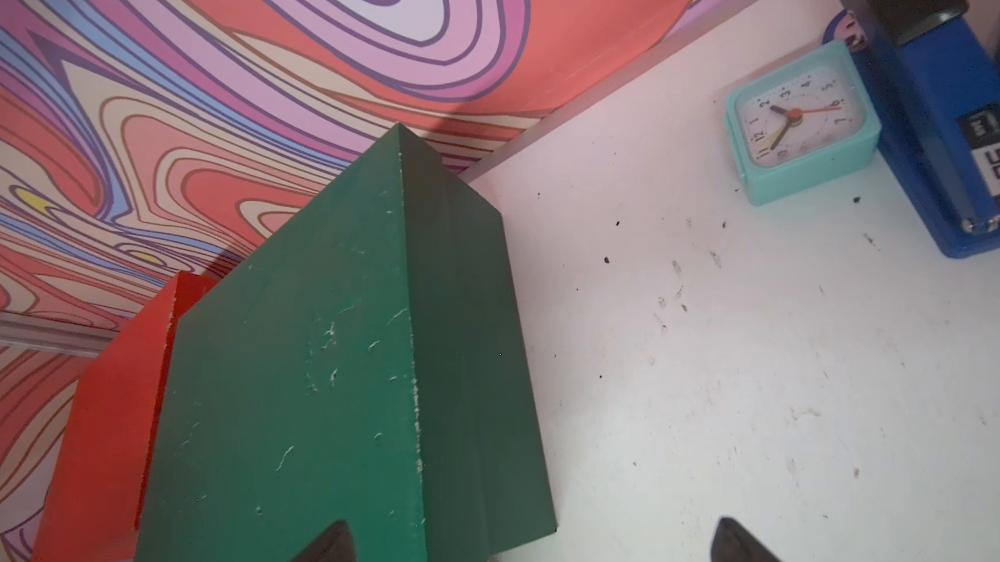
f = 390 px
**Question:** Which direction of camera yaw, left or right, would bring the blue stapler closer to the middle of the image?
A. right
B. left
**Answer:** A.

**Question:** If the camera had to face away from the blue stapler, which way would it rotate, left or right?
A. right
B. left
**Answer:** B.

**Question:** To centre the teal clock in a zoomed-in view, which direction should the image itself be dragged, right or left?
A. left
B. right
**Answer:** A.

